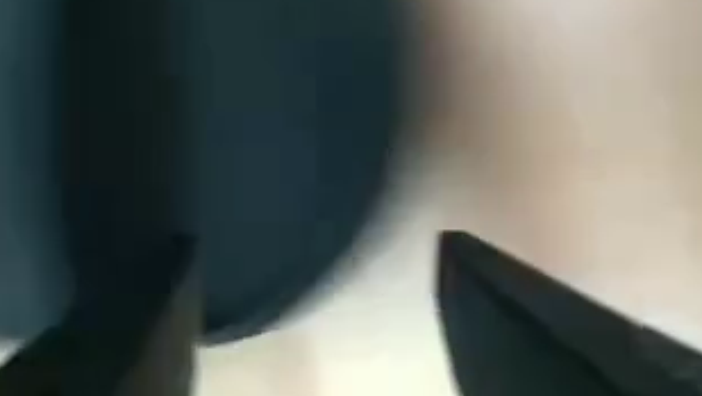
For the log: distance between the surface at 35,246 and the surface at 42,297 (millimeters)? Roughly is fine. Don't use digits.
ten millimetres

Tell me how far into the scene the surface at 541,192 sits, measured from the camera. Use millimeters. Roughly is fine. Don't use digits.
one hundred fifty-three millimetres

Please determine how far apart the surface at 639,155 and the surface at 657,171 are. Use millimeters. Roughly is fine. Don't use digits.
four millimetres

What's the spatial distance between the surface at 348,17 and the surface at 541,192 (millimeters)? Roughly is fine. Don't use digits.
fifty-two millimetres

